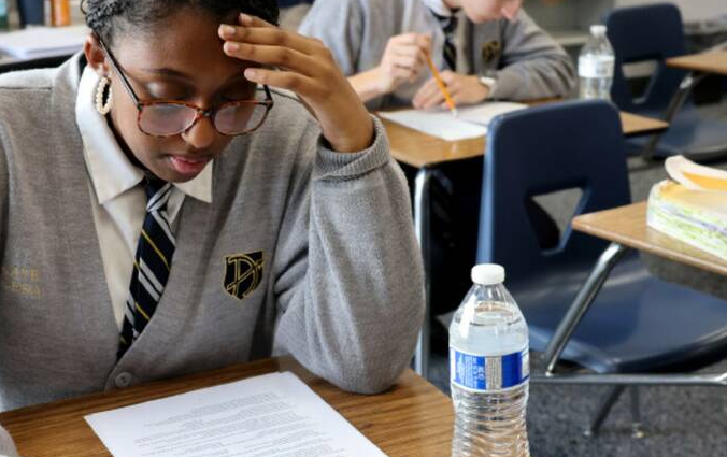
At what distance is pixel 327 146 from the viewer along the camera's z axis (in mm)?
1376

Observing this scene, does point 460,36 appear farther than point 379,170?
Yes

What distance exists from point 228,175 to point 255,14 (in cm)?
24

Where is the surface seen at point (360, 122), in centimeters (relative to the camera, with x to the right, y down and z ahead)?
(0, -12, 135)

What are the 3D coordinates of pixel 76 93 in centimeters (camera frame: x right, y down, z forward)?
(-33, -16, 136)

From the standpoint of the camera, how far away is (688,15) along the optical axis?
21.7ft

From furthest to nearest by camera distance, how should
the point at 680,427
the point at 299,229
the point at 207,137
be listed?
the point at 680,427 → the point at 299,229 → the point at 207,137

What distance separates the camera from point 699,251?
192cm

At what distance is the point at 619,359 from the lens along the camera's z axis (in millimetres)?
2135

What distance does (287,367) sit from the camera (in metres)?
1.44

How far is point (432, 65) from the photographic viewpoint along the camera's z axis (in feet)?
9.07

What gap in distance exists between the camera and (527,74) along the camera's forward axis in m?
3.06

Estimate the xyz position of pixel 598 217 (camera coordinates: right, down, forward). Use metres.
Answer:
(0.43, -0.02, 2.13)

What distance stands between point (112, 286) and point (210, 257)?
123 mm

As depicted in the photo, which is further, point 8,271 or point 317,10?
point 317,10

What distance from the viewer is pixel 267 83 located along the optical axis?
122 cm

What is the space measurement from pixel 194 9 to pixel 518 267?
1351 millimetres

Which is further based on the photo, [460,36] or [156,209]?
[460,36]

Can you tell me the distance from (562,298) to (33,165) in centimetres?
135

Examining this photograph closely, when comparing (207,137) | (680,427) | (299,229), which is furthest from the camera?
(680,427)

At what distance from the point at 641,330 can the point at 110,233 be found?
123 cm

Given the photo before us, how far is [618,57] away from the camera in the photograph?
13.0ft

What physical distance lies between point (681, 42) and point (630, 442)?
1.97m
